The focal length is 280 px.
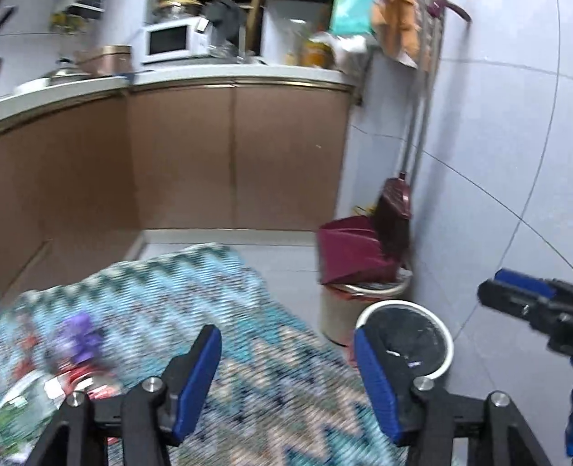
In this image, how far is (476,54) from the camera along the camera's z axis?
45.1 centimetres

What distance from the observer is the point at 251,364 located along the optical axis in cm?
28.0

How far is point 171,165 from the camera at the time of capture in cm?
108.0

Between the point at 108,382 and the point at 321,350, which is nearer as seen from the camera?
the point at 108,382

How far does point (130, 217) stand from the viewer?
107.6 cm

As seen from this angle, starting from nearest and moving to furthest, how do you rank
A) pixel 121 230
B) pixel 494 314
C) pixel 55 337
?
1. pixel 55 337
2. pixel 494 314
3. pixel 121 230

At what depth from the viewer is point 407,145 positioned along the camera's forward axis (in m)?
0.633

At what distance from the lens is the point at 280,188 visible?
1176 millimetres

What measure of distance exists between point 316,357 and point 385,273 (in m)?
0.469

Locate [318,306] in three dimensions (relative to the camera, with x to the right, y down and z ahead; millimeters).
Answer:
(117, 272, 1007)

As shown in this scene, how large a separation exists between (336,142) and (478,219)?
0.687 meters

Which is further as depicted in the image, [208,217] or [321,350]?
[208,217]

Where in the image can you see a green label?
(27,405)

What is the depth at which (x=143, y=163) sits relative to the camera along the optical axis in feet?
3.469

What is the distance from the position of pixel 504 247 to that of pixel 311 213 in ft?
2.890

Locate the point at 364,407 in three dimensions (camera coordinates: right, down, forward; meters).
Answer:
(0.081, 0.178, 0.238)

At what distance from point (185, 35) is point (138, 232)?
1.112 meters

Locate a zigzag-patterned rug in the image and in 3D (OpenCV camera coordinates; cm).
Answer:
[247,405], at (-4.0, 17.0, 23.7)

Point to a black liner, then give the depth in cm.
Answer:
[405,341], 69.0 cm

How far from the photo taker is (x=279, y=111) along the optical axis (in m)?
1.004
